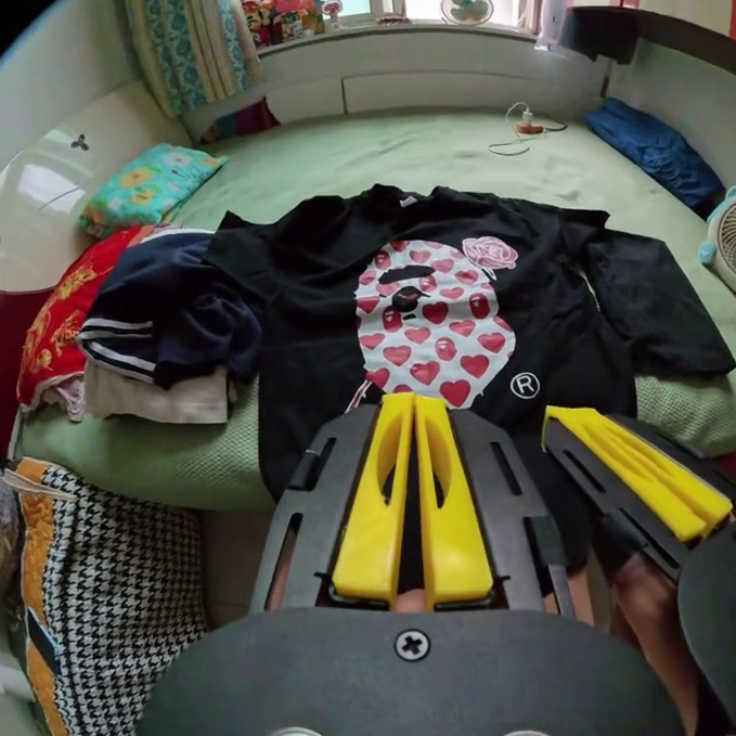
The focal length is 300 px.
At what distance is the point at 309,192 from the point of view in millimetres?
720

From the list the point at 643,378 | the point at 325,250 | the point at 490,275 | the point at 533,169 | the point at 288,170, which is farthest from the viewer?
the point at 288,170

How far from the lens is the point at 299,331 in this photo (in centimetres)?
47.0

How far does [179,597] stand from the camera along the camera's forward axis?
55.8cm

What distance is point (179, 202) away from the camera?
849 millimetres

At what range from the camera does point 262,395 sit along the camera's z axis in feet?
1.414

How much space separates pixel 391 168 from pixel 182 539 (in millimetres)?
1129

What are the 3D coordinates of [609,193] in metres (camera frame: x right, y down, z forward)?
(0.635, -0.522, 0.604)

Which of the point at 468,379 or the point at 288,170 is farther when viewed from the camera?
the point at 288,170

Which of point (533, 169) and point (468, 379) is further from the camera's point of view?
point (533, 169)

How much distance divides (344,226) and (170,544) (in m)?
0.829

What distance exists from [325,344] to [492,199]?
1.520 feet

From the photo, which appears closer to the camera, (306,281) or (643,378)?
(643,378)

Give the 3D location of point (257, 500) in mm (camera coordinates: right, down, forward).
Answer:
(-167, 185, 405)

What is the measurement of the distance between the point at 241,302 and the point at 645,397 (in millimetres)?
626

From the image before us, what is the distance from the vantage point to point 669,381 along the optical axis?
12.60 inches

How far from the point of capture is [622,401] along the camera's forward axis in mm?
307

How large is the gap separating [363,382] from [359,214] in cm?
38.5

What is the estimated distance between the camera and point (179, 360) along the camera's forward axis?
401 millimetres

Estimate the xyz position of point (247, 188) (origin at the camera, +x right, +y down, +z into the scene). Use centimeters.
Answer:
(-38.1, -55.6, 83.2)

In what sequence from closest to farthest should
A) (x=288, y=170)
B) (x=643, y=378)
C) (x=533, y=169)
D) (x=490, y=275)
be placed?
(x=643, y=378), (x=490, y=275), (x=533, y=169), (x=288, y=170)

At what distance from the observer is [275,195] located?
0.750 m

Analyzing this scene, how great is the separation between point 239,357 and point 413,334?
0.259 m
